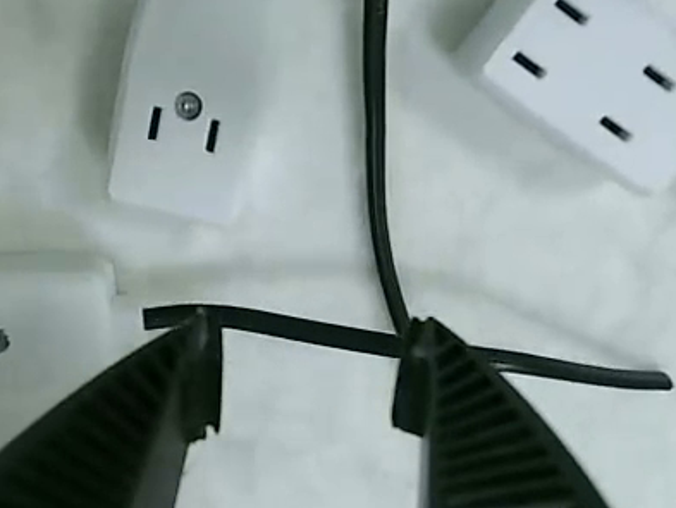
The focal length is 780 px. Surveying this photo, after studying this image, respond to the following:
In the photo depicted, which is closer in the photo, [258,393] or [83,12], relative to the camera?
[83,12]

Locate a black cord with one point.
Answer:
(535,365)

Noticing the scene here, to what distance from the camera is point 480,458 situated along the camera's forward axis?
102 mm

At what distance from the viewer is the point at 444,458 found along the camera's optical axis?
0.331 feet

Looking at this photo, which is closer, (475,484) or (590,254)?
(475,484)

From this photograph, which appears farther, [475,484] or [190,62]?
[190,62]

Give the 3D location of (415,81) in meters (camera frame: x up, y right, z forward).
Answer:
(0.038, 0.017, 0.176)

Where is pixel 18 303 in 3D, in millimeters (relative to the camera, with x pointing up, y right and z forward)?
(-11, -70, 166)

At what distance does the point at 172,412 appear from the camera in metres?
0.114

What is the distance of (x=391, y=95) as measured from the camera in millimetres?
177

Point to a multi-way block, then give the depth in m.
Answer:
(594,66), 0.158 m

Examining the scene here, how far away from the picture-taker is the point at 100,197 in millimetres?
180

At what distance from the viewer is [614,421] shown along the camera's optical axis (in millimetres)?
205

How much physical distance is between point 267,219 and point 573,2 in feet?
0.258

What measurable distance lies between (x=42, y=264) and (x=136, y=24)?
0.197ft

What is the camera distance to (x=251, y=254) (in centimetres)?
18.6

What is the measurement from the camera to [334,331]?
18.8cm

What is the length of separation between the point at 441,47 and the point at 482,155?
0.086 feet
